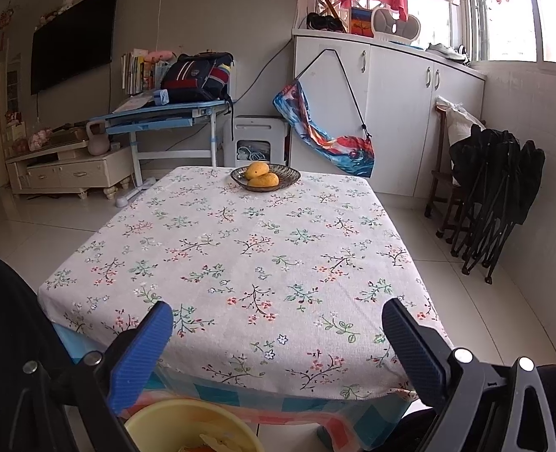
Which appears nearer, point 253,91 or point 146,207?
point 146,207

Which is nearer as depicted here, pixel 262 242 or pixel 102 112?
pixel 262 242

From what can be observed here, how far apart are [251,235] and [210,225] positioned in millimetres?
73

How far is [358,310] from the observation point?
0.246 meters

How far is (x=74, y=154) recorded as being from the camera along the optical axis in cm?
137.7

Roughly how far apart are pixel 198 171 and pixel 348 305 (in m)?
0.503

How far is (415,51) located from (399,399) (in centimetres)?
155.7

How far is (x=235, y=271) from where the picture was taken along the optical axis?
0.303 metres

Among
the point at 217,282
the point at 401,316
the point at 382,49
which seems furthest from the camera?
the point at 382,49

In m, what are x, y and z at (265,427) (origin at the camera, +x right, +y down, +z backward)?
(-0.029, 0.459, -0.459)

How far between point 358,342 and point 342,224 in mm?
233

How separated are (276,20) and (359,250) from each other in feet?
5.168

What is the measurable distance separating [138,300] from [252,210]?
256 mm

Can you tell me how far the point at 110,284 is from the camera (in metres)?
0.259

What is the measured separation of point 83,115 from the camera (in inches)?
60.91

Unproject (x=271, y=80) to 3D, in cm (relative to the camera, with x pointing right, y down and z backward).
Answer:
(-3.9, -90.3, -142.2)

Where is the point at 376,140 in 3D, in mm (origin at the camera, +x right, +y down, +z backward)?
(558, -485, -1335)

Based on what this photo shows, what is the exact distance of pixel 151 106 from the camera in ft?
3.608

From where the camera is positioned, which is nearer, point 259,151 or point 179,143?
point 259,151

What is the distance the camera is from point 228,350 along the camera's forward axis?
207mm

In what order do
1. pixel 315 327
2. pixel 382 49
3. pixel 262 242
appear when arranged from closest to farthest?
pixel 315 327 < pixel 262 242 < pixel 382 49

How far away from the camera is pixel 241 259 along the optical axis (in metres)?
0.325

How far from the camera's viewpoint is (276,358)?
0.204 metres
